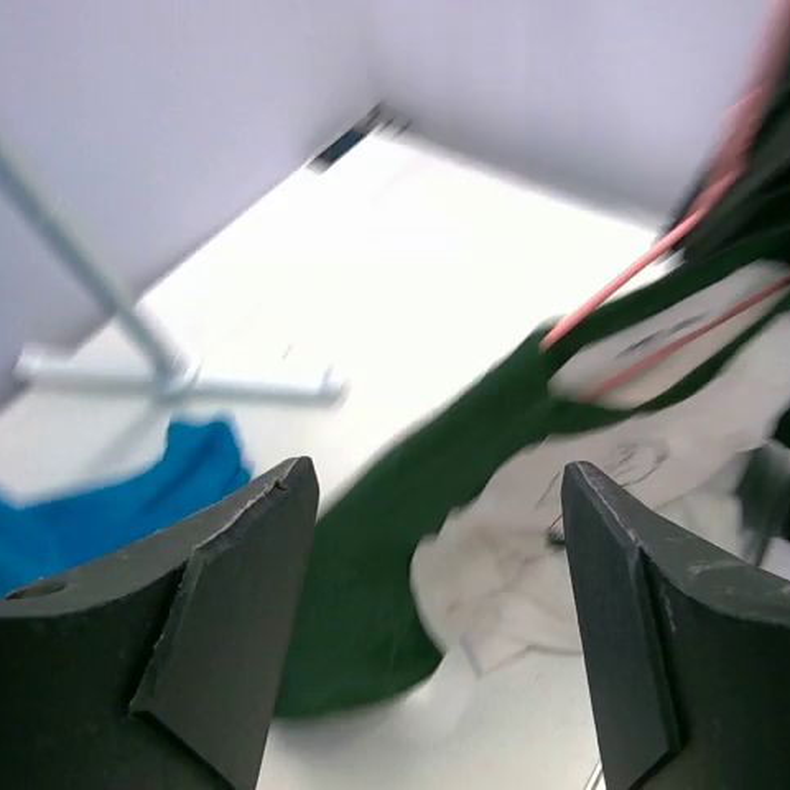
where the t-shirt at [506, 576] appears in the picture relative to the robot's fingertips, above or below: Below.
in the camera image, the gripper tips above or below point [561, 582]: Above.
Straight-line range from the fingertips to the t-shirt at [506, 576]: 445 millimetres.
